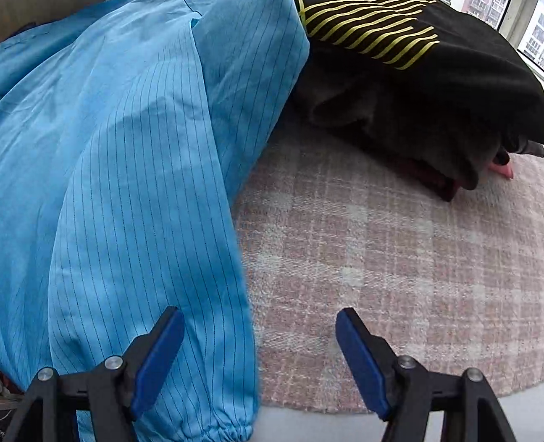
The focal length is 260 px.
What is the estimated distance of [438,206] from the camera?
0.480 feet

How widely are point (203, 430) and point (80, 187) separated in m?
0.137

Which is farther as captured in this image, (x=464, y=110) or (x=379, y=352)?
(x=464, y=110)

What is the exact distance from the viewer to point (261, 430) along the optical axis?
0.097 meters

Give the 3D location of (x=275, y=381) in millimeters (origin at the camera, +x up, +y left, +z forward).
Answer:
(-78, -2, 108)

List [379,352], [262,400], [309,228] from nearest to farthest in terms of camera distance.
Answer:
[379,352], [262,400], [309,228]

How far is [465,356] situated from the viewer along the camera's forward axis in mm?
106

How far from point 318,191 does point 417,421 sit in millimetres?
127

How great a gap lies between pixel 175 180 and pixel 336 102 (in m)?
0.101

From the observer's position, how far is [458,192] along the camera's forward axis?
152 millimetres

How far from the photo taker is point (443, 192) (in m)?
0.149

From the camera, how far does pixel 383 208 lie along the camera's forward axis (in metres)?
0.146

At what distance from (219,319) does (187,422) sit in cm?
5.7

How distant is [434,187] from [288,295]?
4.85 inches

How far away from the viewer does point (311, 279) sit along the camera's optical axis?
0.424ft

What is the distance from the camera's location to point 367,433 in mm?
94

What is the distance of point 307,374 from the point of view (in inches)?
4.31

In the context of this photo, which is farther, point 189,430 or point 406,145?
point 406,145

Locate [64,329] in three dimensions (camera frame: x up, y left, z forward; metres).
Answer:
(-0.049, 0.096, 0.083)

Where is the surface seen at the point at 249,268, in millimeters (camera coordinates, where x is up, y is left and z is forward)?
(-25, 11, 132)

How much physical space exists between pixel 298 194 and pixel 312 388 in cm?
10.6

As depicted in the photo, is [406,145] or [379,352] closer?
[379,352]

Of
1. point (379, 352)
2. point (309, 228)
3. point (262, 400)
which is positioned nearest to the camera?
point (379, 352)
